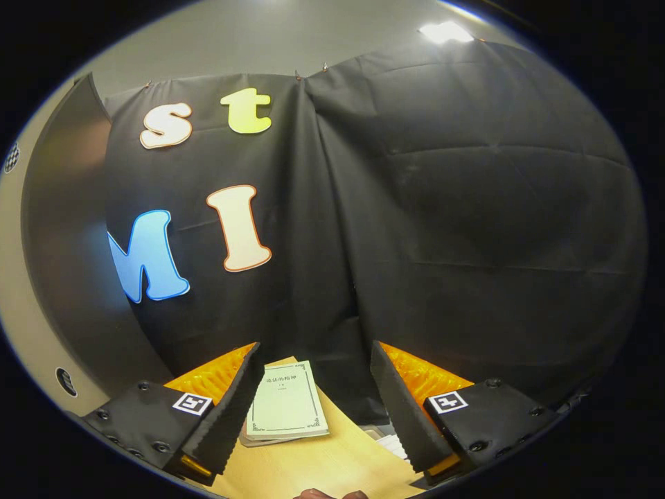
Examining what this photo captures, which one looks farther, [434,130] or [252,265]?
[252,265]

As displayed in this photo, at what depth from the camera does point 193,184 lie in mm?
590

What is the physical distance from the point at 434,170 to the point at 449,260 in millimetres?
288

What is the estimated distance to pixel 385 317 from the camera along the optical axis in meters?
0.69

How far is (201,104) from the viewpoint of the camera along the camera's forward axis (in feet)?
1.83

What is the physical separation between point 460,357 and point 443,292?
0.886 feet

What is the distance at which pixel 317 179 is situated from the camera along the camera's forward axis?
2.481 feet

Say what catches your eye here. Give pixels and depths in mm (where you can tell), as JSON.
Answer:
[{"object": "book", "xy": [286, 403], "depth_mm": 369}, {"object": "wooden worktop", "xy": [322, 472]}]

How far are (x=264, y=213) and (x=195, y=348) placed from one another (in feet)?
1.95

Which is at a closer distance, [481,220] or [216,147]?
[481,220]

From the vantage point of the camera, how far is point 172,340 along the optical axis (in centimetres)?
52.6

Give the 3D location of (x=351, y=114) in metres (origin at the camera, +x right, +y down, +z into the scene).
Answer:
(0.078, -0.543, 0.649)

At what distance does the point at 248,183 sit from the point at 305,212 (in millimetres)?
238

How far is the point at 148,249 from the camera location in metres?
0.48

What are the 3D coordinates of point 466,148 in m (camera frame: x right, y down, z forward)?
(0.366, -0.307, 0.457)

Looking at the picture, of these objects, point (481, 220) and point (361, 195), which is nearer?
point (481, 220)

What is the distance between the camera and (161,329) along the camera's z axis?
0.51 m

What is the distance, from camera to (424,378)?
0.09m
